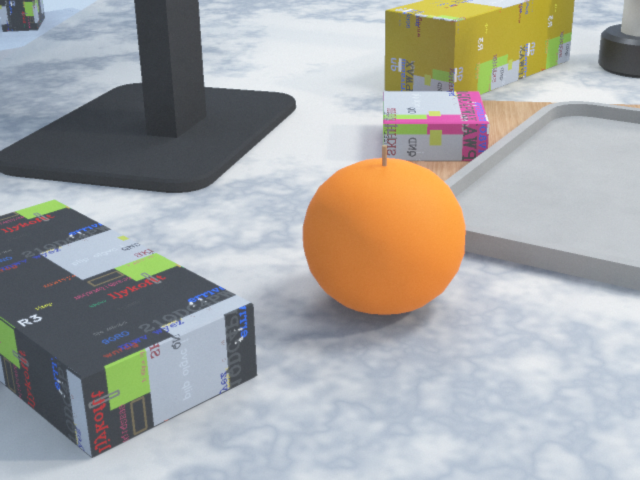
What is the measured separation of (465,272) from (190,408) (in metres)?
0.188

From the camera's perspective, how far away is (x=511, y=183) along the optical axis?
650 mm

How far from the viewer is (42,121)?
808 millimetres

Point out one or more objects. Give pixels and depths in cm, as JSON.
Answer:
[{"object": "monitor", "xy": [174, 116], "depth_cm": 72.5}]

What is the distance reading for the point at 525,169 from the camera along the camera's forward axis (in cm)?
67.4

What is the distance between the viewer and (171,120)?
727mm

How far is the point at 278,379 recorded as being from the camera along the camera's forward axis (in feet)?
1.462

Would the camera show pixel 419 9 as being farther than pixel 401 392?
Yes

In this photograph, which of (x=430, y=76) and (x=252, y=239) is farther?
(x=430, y=76)

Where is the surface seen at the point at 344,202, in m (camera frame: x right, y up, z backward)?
(0.012, 0.018, -0.464)

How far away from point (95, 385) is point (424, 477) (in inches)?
5.26

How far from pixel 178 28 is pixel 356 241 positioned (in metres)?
0.323

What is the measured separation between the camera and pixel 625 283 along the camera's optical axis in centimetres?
51.8

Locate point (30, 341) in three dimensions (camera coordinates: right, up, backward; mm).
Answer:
(-120, -42, -405)

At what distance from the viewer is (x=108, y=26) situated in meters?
1.139

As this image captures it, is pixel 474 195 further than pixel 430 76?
No

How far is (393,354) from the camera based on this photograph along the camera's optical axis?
46.4 cm

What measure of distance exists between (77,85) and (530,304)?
551mm
